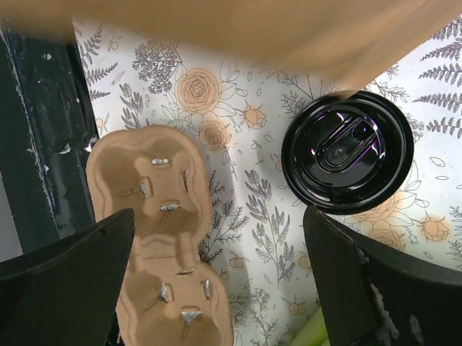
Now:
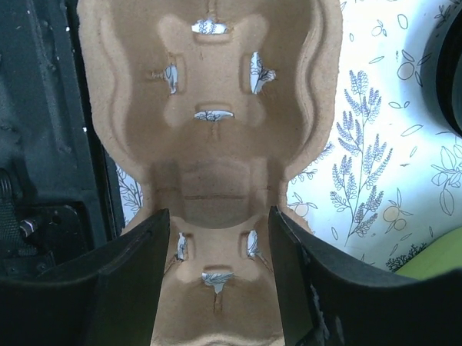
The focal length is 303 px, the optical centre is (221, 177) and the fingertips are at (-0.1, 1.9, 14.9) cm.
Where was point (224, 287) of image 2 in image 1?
[192, 321]
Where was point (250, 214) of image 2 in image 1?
[180, 266]
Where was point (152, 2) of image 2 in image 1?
[126, 156]
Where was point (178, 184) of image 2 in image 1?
[139, 251]
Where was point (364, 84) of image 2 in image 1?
[256, 177]
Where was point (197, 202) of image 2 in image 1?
[149, 261]
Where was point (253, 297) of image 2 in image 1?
[208, 328]
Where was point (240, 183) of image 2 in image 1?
[170, 248]
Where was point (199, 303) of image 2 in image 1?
[175, 331]
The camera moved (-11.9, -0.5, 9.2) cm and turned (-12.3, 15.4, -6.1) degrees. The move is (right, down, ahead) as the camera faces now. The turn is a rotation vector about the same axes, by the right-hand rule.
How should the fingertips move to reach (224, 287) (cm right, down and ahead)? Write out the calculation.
Same point in image 1: (192, 321)
Lens distortion: small
Without the rotation = (192, 321) rotated by (12.3, -15.4, 6.1) degrees = (99, 246)
Disparity in x = 99 − 224 = -125 px
Pixels from centre = 99 − 221 = -122 px
Depth = (focal length × move right − pixels from centre × move ahead) ÷ disparity = (303 × (-11.9) − (-122) × 9.2) ÷ (-125) = (-3605.7 − (-1122.4)) ÷ (-125) = -2483.3 ÷ (-125) = 19.9 cm
Right of the camera = (x − centre x) × depth ÷ focal length = (224 − 221) × 19.9 ÷ 303 = 0.2 cm
Down from the camera = (y − centre y) × depth ÷ focal length = (287 − 177) × 19.9 ÷ 303 = 7.2 cm
Offset = (right, down, depth) − fingertips = (0.2, 7.2, 19.9) − (-0.1, 1.9, 14.9) = (0.3, 5.3, 5.0) cm
Would closing now pinch that exact spot? no
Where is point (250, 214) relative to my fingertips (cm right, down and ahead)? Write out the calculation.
Same point in image 1: (180, 266)
Lens distortion: small
Without the rotation = (180, 266) rotated by (12.3, -15.4, 6.1) degrees = (89, 193)
Disparity in x = 89 − 250 = -161 px
Pixels from centre = 89 − 221 = -132 px
Depth = (focal length × move right − pixels from centre × move ahead) ÷ disparity = (303 × (-11.9) − (-132) × 9.2) ÷ (-161) = (-3605.7 − (-1214.4)) ÷ (-161) = -2391.3 ÷ (-161) = 14.9 cm
Right of the camera = (x − centre x) × depth ÷ focal length = (250 − 221) × 14.9 ÷ 303 = 1.4 cm
Down from the camera = (y − centre y) × depth ÷ focal length = (214 − 177) × 14.9 ÷ 303 = 1.8 cm
Offset = (right, down, depth) − fingertips = (1.4, 1.8, 14.9) − (-0.1, 1.9, 14.9) = (1.5, -0.1, 0.0) cm
Would closing now pinch that exact spot? yes
